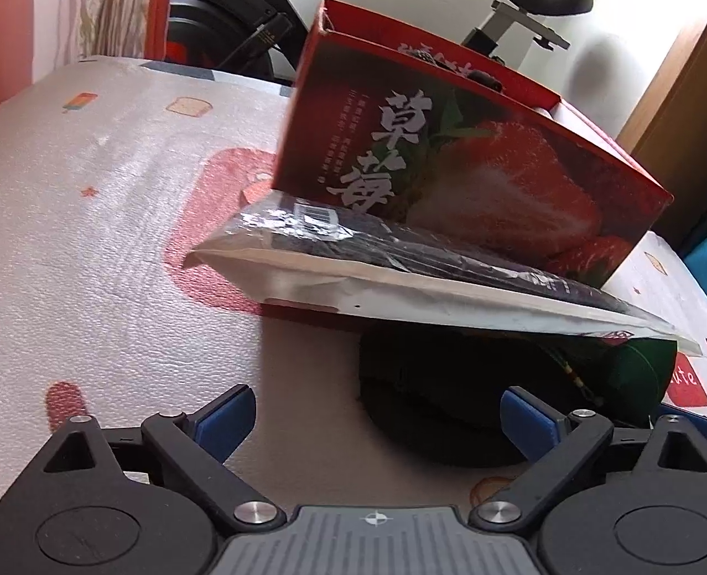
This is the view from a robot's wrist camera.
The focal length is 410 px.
- From the camera, how far is point 71,114?
A. 290 millimeters B. 555 millimeters C. 1060 millimeters
- A. 290 millimeters
- From the camera, how far is point 63,51?
A. 347 millimeters B. 160 millimeters
- A. 347 millimeters
- From the camera, how far is point 227,36?
A. 717 millimeters B. 426 millimeters C. 1208 millimeters D. 253 millimeters
- A. 717 millimeters
